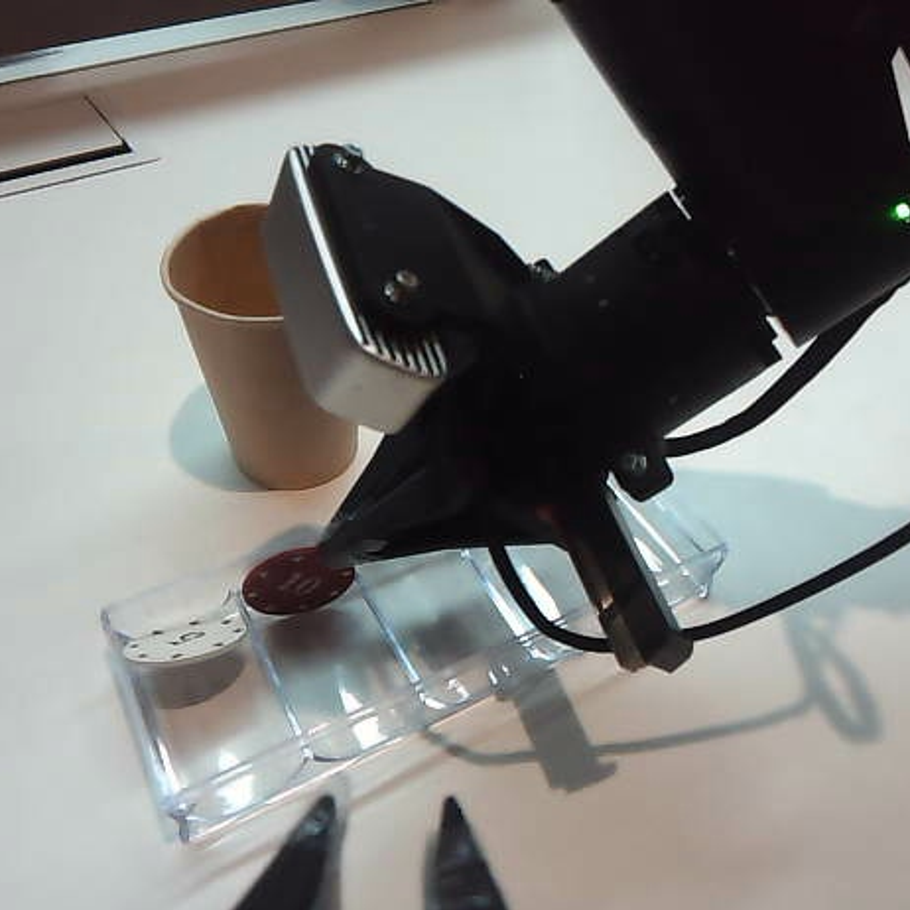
Question: Please find the distance between the tan paper cup and the gripper's fingertips. Report lengths in cm.
Answer: 23.1

